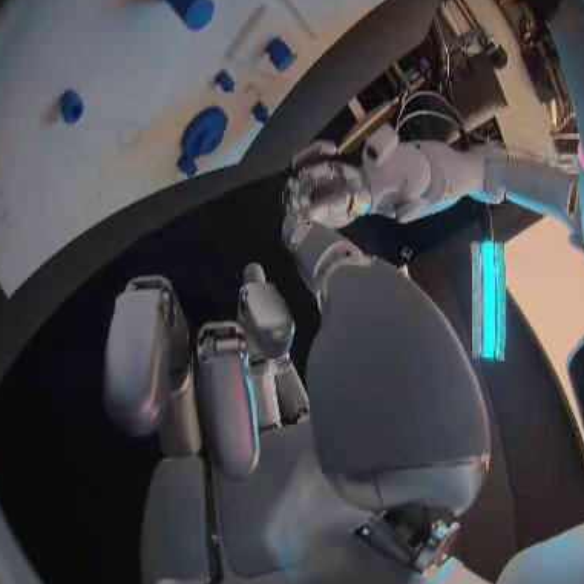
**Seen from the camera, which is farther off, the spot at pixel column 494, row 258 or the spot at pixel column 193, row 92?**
That would be the spot at pixel column 494, row 258.

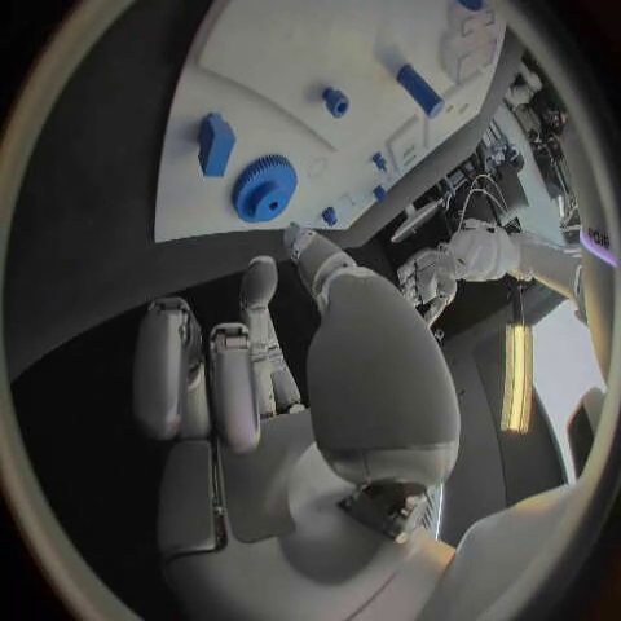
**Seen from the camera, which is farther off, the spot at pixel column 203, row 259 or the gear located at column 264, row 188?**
That would be the spot at pixel column 203, row 259.

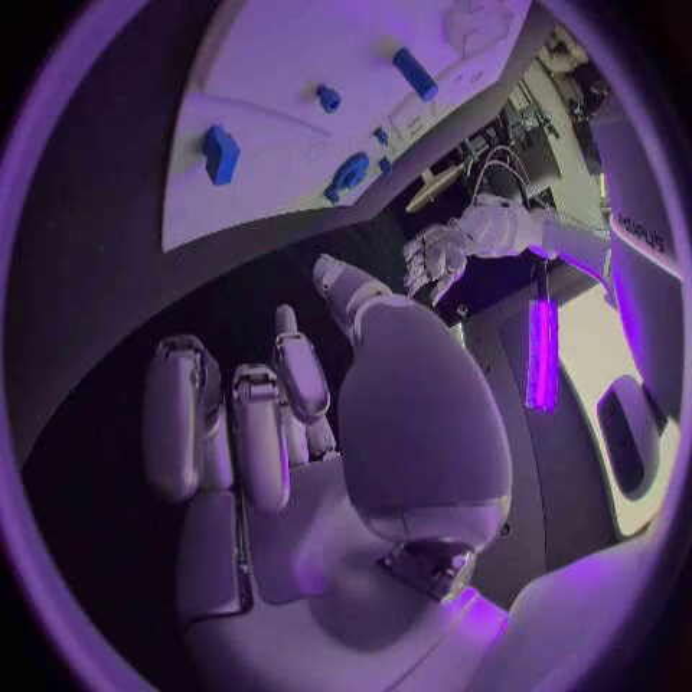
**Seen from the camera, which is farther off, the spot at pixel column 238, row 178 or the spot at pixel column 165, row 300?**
That would be the spot at pixel column 165, row 300.

